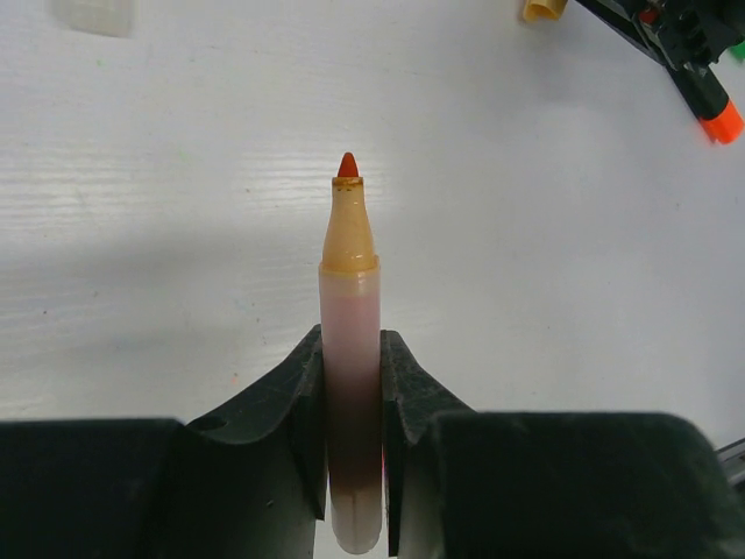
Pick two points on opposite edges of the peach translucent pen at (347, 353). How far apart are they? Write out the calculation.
True size ≈ 1.4 cm
Endpoints: (322, 353), (378, 353)
Size in pixels = 378 - 322 = 56 px
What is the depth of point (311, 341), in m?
0.125
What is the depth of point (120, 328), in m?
0.198
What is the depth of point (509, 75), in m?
0.280
